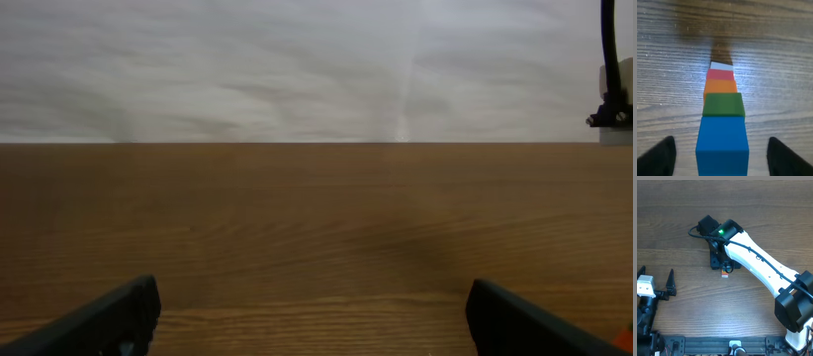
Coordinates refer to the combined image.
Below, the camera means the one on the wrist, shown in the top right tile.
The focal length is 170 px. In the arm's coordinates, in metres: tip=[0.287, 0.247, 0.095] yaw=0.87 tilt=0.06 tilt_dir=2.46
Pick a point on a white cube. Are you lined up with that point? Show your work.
White cube: pixel (722, 66)
Where the gripper would land: (722, 144)
Gap right in the image ≈ -0.001 m
Gap up in the image ≈ 0.019 m
Image right, in the arm's axes = (cos(yaw), sin(yaw)) = (cos(0.87), sin(0.87)) = (0.645, 0.764)
Image up, in the arm's axes = (-sin(yaw), cos(yaw)) = (-0.764, 0.645)
Move = gap right × image right + gap up × image up = -0.001 × (0.645, 0.764) + 0.019 × (-0.764, 0.645) = (-0.015, 0.011) m
Target = tip + move = (0.287, 0.247) + (-0.015, 0.011) = (0.272, 0.258) m
Length of the move = √((-0.015)² + 0.011²) = 0.019 m
Lined up (within 0.02 m)? 0.019 < 0.02, so yes
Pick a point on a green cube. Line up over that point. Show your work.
Green cube: pixel (723, 105)
Where the gripper would land: (722, 144)
Gap right in the image ≈ 0.001 m
Gap up in the image ≈ 0.015 m
Image right, in the arm's axes = (cos(yaw), sin(yaw)) = (cos(0.87), sin(0.87)) = (0.645, 0.764)
Image up, in the arm's axes = (-sin(yaw), cos(yaw)) = (-0.764, 0.645)
Move = gap right × image right + gap up × image up = 0.001 × (0.645, 0.764) + 0.015 × (-0.764, 0.645) = (-0.011, 0.010) m
Target = tip + move = (0.287, 0.247) + (-0.011, 0.010) = (0.276, 0.257) m
Length of the move = √((-0.011)² + 0.010²) = 0.015 m
Lined up to begin with (within 0.02 m)? 0.015 < 0.02, so yes
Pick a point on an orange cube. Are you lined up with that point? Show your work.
Orange cube: pixel (721, 86)
Where the gripper would land: (722, 144)
Gap right in the image ≈ -0.002 m
Gap up in the image ≈ 0.016 m
Image right, in the arm's axes = (cos(yaw), sin(yaw)) = (cos(0.87), sin(0.87)) = (0.645, 0.764)
Image up, in the arm's axes = (-sin(yaw), cos(yaw)) = (-0.764, 0.645)
Move = gap right × image right + gap up × image up = -0.002 × (0.645, 0.764) + 0.016 × (-0.764, 0.645) = (-0.014, 0.009) m
Target = tip + move = (0.287, 0.247) + (-0.014, 0.009) = (0.273, 0.256) m
Length of the move = √((-0.014)² + 0.009²) = 0.017 m
Lined up (within 0.02 m)? 0.017 < 0.02, so yes
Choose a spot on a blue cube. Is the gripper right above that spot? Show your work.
Blue cube: pixel (722, 148)
Where the gripper would land: (722, 144)
Gap right in the image ≈ 0.000 m
Gap up in the image ≈ 0.008 m, after correcting for the viewing angle (in raw pixels, the point is below the landing spot)
Image right, in the arm's axes = (cos(yaw), sin(yaw)) = (cos(0.87), sin(0.87)) = (0.645, 0.764)
Image up, in the arm's axes = (-sin(yaw), cos(yaw)) = (-0.764, 0.645)
Move = gap right × image right + gap up × image up = 0.000 × (0.645, 0.764) + 0.008 × (-0.764, 0.645) = (-0.006, 0.005) m
Target = tip + move = (0.287, 0.247) + (-0.006, 0.005) = (0.281, 0.252) m
Length of the move = √((-0.006)² + 0.005²) = 0.008 m
Lined up (within 0.02 m)? 0.008 < 0.02, so yes
